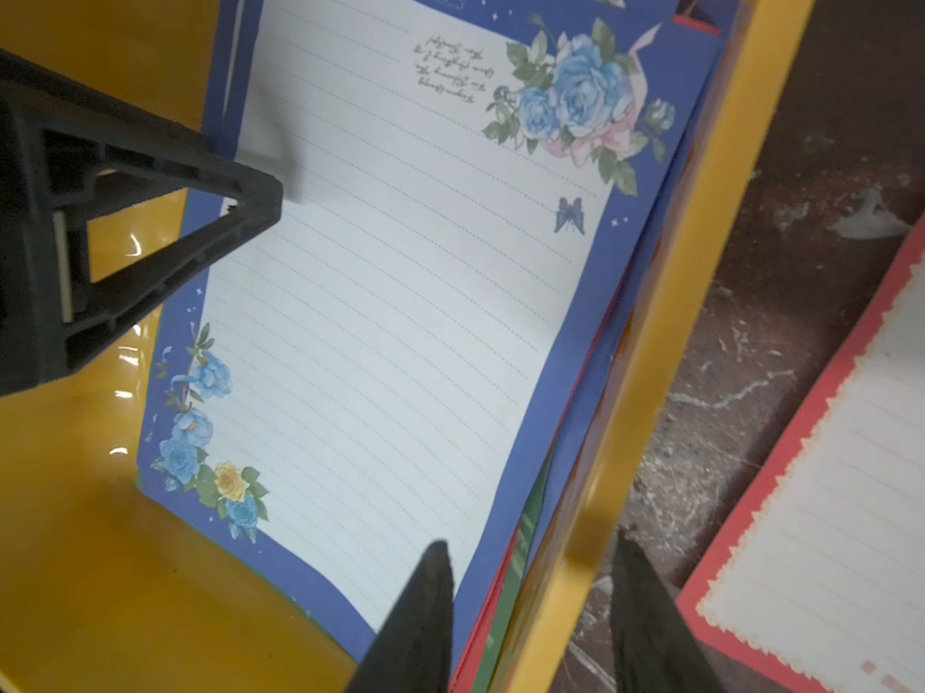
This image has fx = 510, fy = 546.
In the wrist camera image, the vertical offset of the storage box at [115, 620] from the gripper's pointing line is 132 millimetres down.
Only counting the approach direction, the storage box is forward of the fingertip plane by 69 millimetres.
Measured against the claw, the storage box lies left.
